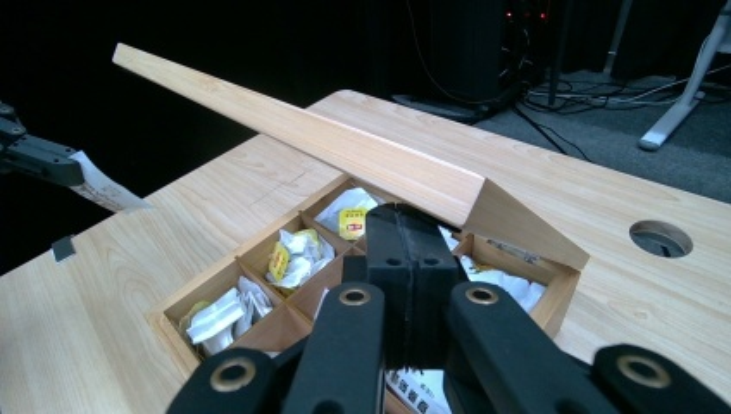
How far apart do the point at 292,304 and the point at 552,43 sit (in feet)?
7.204

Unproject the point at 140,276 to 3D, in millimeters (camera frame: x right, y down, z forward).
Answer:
(-253, 79, 421)

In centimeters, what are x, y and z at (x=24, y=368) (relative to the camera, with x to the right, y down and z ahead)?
(-32.0, 15.2, 35.2)

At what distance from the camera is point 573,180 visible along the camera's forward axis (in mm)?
439

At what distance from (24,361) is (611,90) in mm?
2300

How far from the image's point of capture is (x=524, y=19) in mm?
1689

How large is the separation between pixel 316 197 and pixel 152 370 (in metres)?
0.212

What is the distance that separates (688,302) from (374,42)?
4.835 ft

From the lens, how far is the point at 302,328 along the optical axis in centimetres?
27.0

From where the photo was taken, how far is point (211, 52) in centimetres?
104.5

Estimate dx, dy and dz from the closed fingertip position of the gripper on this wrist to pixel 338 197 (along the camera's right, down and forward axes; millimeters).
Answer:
(-34, -16, 251)

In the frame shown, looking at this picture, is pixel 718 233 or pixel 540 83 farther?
pixel 540 83

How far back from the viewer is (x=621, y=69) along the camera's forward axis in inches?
76.18

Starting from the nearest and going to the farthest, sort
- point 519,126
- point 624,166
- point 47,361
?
point 47,361 → point 624,166 → point 519,126

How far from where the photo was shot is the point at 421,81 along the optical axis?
1.817 meters

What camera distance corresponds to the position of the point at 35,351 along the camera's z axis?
1.197ft

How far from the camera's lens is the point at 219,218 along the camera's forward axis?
478 millimetres

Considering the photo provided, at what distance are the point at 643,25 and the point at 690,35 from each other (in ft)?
0.680

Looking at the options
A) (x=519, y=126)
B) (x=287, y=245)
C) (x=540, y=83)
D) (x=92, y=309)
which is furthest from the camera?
(x=540, y=83)

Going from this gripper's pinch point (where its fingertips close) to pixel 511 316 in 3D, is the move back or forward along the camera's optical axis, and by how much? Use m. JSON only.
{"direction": "back", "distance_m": 0.049}

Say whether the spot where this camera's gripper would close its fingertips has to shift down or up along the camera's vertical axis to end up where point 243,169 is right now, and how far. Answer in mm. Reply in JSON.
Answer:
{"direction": "up", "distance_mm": 61}

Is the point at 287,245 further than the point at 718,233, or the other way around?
the point at 718,233

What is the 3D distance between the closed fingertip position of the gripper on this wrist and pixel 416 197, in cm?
2.9

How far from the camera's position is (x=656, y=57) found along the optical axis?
185.6 cm

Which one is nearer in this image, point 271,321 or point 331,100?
point 271,321

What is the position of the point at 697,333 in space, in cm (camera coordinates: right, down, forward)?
(25.7, 9.8, 28.8)

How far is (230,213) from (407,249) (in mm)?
437
